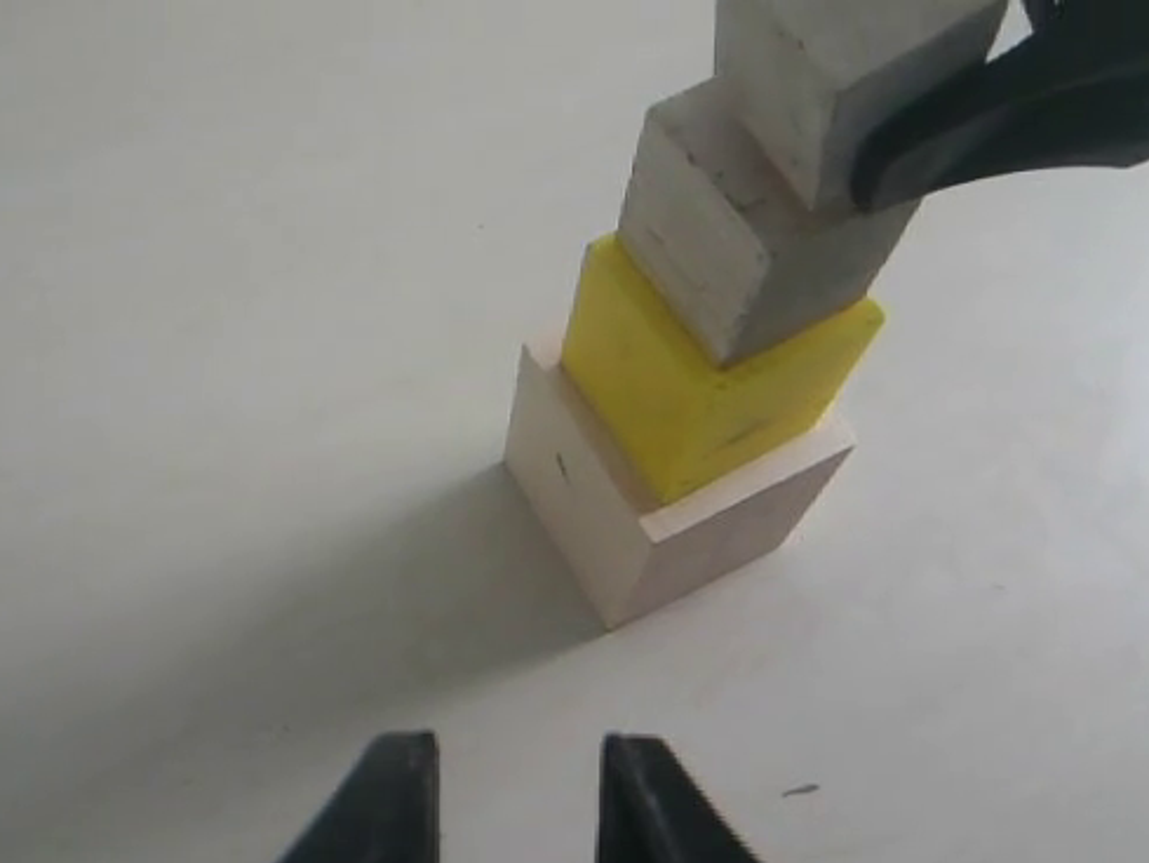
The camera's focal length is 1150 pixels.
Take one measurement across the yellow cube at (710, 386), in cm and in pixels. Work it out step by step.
True span ≈ 7.9 cm
Endpoints: (564, 350), (820, 414)
Span in pixels = √((820 - 564)² + (414 - 350)²) = 264 px
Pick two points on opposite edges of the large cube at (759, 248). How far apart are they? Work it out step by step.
True span ≈ 6.7 cm
Endpoints: (635, 170), (850, 305)
Span in pixels = √((850 - 635)² + (305 - 170)²) = 254 px
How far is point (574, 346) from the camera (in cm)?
35.1
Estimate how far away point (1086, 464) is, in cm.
46.7
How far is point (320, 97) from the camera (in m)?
0.525
